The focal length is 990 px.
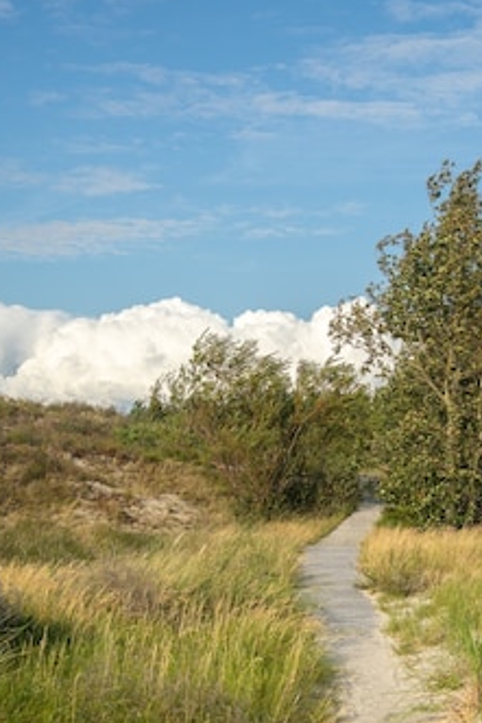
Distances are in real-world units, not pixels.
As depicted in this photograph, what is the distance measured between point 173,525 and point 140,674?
2154cm

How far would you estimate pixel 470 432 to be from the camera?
75.0 ft

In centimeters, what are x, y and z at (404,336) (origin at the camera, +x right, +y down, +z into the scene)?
(387, -59, 2330)

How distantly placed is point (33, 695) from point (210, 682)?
4.31 ft

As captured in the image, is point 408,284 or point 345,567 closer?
point 345,567

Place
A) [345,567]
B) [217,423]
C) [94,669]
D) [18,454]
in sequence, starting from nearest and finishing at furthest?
[94,669], [345,567], [217,423], [18,454]

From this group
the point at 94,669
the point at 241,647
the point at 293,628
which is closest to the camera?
the point at 94,669

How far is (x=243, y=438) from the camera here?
27494mm

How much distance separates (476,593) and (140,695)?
615cm

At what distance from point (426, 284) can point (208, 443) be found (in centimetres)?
875

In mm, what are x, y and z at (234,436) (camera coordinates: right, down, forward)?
(-170, 2089, 27408)

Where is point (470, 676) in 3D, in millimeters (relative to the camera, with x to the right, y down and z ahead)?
(1869, 2580, 7881)

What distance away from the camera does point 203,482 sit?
32510mm

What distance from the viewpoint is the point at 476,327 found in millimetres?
22442

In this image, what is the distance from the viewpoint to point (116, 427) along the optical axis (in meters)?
43.1

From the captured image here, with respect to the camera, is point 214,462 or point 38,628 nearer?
point 38,628

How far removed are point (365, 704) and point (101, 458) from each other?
93.7 ft

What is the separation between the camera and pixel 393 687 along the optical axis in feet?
28.2

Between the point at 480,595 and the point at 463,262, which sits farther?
the point at 463,262

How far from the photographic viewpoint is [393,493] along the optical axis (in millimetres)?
23581

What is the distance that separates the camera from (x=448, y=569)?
15.3 meters

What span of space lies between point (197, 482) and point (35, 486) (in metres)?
5.32

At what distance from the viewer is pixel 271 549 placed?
1714cm
